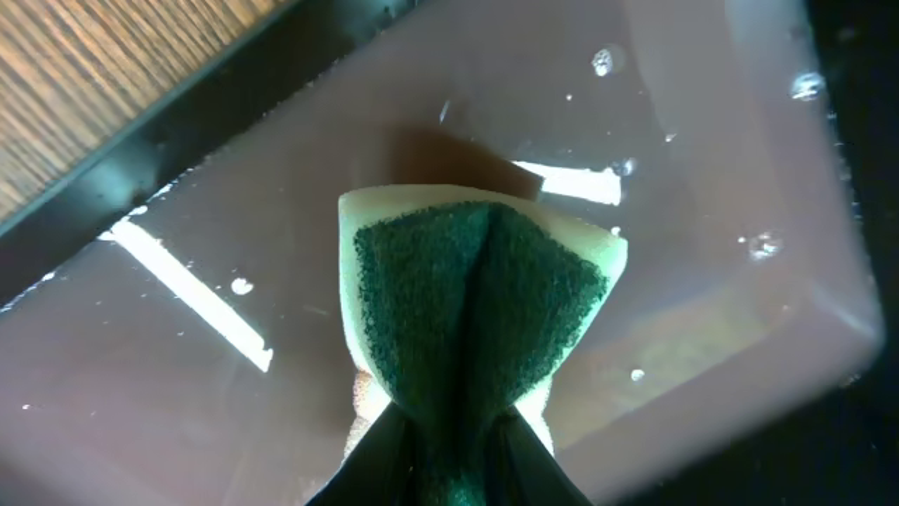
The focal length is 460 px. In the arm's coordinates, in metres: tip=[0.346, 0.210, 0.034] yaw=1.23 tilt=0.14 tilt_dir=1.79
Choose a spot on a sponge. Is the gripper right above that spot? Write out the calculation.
Sponge: at (471, 304)
Spot straight below the gripper: (445, 416)
Error right in the image ≈ 0.004 m
Error up in the image ≈ 0.027 m
Image right, in the arm's axes = (cos(yaw), sin(yaw)) = (cos(1.23), sin(1.23)) = (0.334, 0.942)
Image up, in the arm's axes = (-sin(yaw), cos(yaw)) = (-0.942, 0.334)
Move = error right · image right + error up · image up = 0.004 · (0.334, 0.942) + 0.027 · (-0.942, 0.334) = (-0.024, 0.013) m
Target = tip + move = (0.346, 0.210) + (-0.024, 0.013) = (0.322, 0.223) m
Length of the move = √((-0.024)² + 0.013²) = 0.027 m
Lined up (within 0.02 m)? 0.027 ≥ 0.02, so no
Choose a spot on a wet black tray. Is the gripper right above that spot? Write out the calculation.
Wet black tray: at (703, 183)
Spot straight below the gripper: (445, 416)
Error right in the image ≈ 0.070 m
Error up in the image ≈ 0.041 m
Image right, in the arm's axes = (cos(yaw), sin(yaw)) = (cos(1.23), sin(1.23)) = (0.334, 0.942)
Image up, in the arm's axes = (-sin(yaw), cos(yaw)) = (-0.942, 0.334)
Move = error right · image right + error up · image up = 0.070 · (0.334, 0.942) + 0.041 · (-0.942, 0.334) = (-0.015, 0.080) m
Target = tip + move = (0.346, 0.210) + (-0.015, 0.080) = (0.331, 0.290) m
Length of the move = √((-0.015)² + 0.080²) = 0.081 m
Lined up (within 0.02 m)? 0.081 ≥ 0.02, so no
